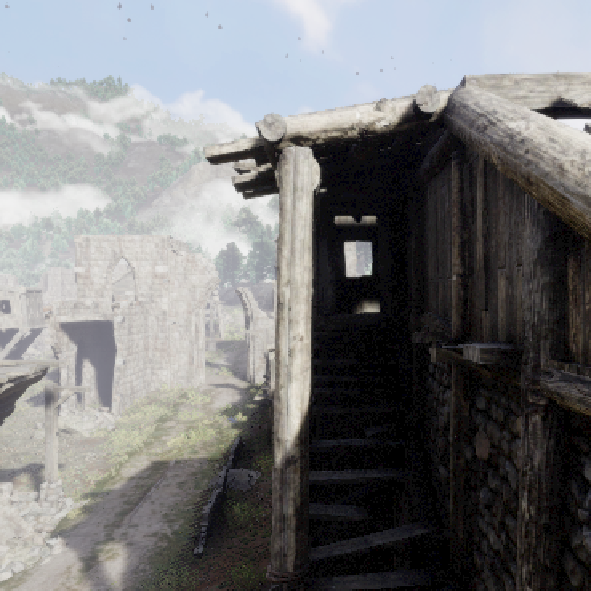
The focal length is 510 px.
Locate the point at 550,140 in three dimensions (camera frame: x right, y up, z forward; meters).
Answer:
(1.87, 1.14, 3.54)

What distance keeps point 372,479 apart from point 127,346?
27.8m

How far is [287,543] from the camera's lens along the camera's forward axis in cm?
602

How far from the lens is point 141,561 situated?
16.3 m

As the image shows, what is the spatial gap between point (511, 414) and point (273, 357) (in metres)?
21.5

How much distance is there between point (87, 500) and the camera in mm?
21046

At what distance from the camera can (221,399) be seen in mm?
33663

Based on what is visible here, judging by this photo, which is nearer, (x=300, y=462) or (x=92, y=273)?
(x=300, y=462)

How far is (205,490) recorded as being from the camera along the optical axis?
837 inches

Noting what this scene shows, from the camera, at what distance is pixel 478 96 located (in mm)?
5393

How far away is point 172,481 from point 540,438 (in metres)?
21.0

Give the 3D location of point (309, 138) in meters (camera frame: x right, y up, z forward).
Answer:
(0.21, 1.88, 6.24)

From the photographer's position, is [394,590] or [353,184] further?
[353,184]

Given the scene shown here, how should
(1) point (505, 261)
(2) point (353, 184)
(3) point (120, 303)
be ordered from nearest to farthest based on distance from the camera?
(1) point (505, 261) → (2) point (353, 184) → (3) point (120, 303)

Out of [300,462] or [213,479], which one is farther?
[213,479]

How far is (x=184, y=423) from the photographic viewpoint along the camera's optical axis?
29510 mm

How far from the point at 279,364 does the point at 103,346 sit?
3363 centimetres

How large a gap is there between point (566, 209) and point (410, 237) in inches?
260

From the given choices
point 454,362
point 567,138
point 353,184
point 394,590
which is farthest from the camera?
point 353,184

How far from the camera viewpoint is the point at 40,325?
43691mm

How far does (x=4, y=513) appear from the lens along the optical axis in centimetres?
1826

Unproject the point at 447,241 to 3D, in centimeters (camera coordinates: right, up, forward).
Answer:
(207, 74, 671)

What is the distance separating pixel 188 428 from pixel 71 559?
1208cm
